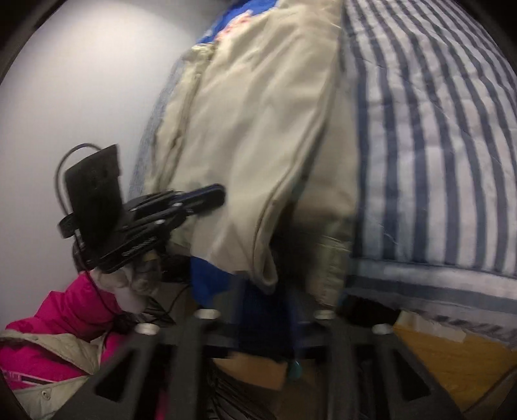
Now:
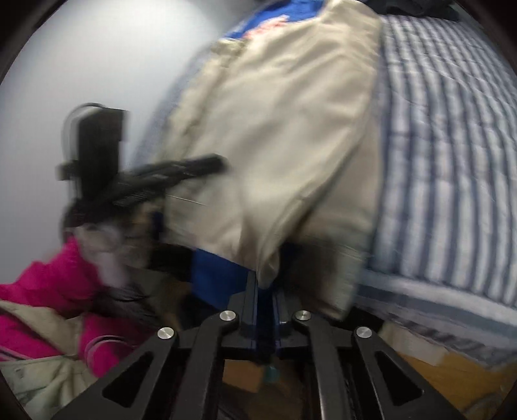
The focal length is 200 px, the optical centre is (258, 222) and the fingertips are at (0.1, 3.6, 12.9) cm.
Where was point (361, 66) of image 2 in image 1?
[320, 42]
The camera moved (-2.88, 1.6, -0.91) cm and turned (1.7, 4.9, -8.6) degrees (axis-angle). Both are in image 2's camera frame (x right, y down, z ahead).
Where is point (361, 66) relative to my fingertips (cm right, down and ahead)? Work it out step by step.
Same point in image 1: (320, 42)
Lens distortion: too large to triangulate
Depth ≈ 13.2 cm
Right of the camera ≈ 10.2 cm
Down from the camera ≈ -15.6 cm
Offset = (right, down, depth) - fingertips = (10.2, -15.6, 13.2) - (0.1, 3.6, 12.9) = (10.1, -19.2, 0.3) cm
Between the fingers? no
